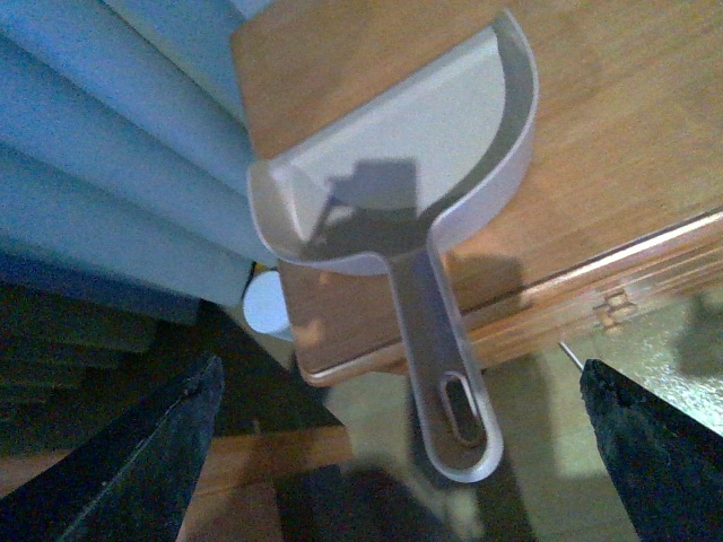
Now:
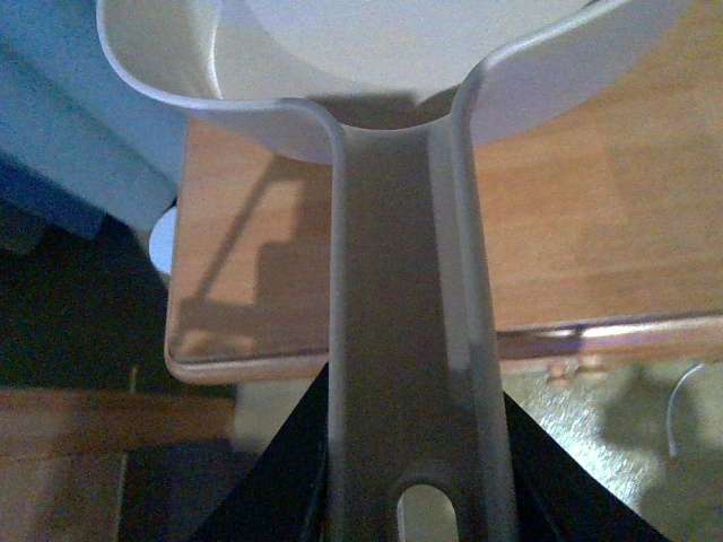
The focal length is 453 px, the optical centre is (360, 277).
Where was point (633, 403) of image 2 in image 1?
[698, 338]
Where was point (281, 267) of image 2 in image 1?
[357, 296]
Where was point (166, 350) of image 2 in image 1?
[301, 371]
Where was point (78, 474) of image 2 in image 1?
[245, 501]
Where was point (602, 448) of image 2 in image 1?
[682, 386]
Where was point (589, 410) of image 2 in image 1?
[658, 355]
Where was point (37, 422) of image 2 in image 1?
[210, 463]
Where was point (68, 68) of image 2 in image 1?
[164, 202]
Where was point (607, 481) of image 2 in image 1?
[695, 415]
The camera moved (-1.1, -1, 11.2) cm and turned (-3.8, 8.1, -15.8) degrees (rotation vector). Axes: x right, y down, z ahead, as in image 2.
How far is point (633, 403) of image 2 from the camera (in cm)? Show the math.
In image 1: (698, 338)
Lens distortion: small
Without the rotation = (698, 338) rotated by (3.8, -8.1, 15.8) degrees = (583, 377)
Parallax in x = 583 - 633 = -50 px
Pixels from centre = 583 - 360 = 223 px
Depth = (focal length × move right - pixels from centre × move ahead) / parallax = (453 × (-1.1) - 223 × 11.2) / (-50) = (-498.3 - 2497.6) / (-50) = -2995.9 / (-50) = 59.9 cm
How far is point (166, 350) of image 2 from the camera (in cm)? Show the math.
In image 1: (301, 371)
Lens distortion: small
Without the rotation = (301, 371) rotated by (3.8, -8.1, 15.8) degrees = (216, 314)
Parallax in x = 216 - 166 = 50 px
Pixels from centre = 216 - 360 = -144 px
Depth = (focal length × move right - pixels from centre × move ahead) / parallax = (453 × (-1.1) - (-144) × 11.2) / 50 = (-498.3 - (-1612.8)) / 50 = 1114.5 / 50 = 22.3 cm
